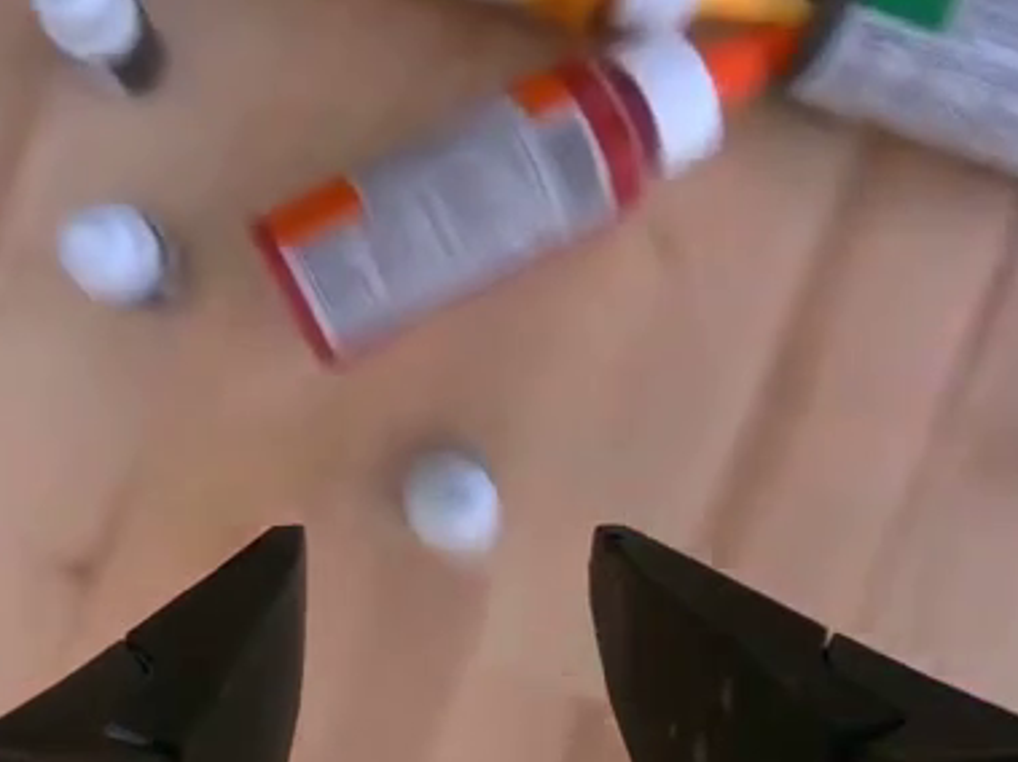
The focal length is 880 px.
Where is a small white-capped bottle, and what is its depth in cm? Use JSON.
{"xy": [449, 503], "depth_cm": 20.1}
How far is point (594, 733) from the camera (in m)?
0.21
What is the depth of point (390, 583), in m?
0.20
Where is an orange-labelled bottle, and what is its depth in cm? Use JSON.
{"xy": [457, 194], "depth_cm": 16.5}
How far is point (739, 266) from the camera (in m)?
0.20
